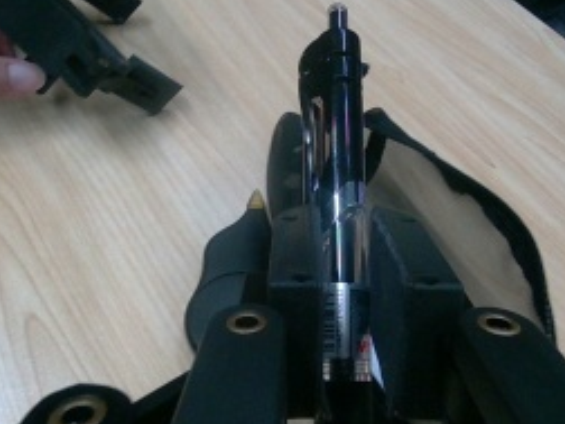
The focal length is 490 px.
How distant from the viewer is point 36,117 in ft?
0.945

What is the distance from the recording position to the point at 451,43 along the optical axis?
0.403 meters

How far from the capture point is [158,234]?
0.254 m

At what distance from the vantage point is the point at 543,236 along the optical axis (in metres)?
0.294

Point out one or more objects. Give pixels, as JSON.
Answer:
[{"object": "open black pouch", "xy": [447, 216]}]

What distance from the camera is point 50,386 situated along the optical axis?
20.4 cm

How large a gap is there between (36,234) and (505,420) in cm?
23.9

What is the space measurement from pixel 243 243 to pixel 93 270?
0.073 m

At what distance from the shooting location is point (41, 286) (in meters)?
0.228

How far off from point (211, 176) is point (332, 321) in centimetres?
19.3

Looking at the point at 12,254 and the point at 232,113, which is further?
the point at 232,113

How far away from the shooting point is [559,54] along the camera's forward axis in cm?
41.9

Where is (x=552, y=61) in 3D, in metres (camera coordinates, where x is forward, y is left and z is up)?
(0.411, -0.231, 0.128)

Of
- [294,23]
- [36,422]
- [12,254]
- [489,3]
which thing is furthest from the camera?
[489,3]

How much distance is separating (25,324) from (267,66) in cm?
22.7

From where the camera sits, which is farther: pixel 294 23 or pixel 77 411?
pixel 294 23

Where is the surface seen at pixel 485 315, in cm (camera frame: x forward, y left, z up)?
(7.3, -3.1, -1.6)

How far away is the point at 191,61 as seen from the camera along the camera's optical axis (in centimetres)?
33.9
